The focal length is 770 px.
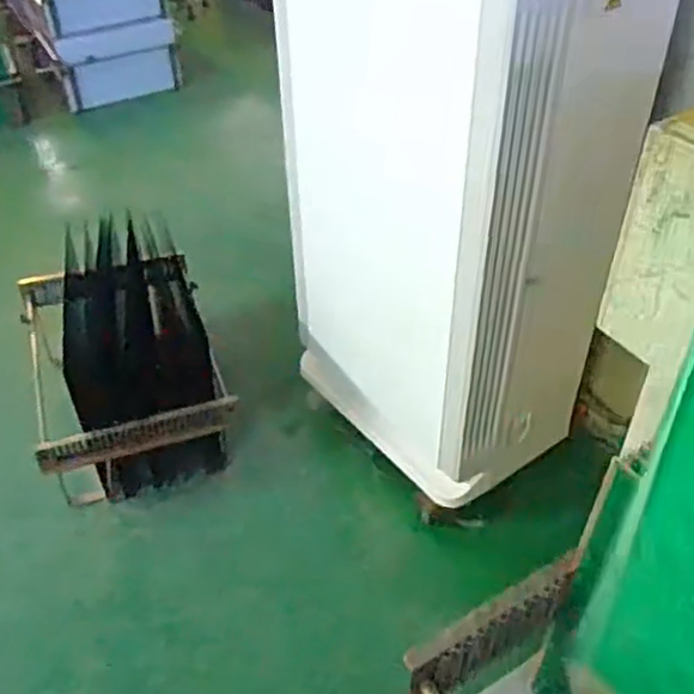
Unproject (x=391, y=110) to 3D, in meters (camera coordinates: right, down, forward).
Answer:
(0.088, -0.462, 1.506)

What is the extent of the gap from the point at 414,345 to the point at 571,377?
35.5 centimetres

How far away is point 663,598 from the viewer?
510 millimetres

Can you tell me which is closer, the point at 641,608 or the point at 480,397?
the point at 641,608

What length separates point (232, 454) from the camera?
192.9 centimetres

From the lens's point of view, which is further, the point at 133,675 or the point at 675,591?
the point at 133,675

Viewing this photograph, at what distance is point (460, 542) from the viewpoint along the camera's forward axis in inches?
65.96

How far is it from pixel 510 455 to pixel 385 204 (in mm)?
607

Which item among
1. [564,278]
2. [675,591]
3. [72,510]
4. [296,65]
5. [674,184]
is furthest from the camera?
[72,510]

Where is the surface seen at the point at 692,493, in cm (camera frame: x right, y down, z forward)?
(22.8, 9.7, 50.4)

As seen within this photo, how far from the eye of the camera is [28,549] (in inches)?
68.32

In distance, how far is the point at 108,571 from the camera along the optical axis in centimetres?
178.1

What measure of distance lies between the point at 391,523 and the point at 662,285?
1082mm

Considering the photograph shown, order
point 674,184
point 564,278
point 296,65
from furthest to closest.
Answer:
1. point 564,278
2. point 296,65
3. point 674,184

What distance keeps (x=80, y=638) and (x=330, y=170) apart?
3.649 ft

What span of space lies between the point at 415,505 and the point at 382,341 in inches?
14.95

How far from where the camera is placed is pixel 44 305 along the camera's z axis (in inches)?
76.29

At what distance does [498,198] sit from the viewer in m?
1.16

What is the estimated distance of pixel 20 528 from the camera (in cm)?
174.7

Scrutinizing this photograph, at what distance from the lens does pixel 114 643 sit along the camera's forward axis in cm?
160.1

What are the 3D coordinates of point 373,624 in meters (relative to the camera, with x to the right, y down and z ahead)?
(0.059, 0.607, 1.673)

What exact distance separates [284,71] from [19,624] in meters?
1.27

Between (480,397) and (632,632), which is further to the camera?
(480,397)
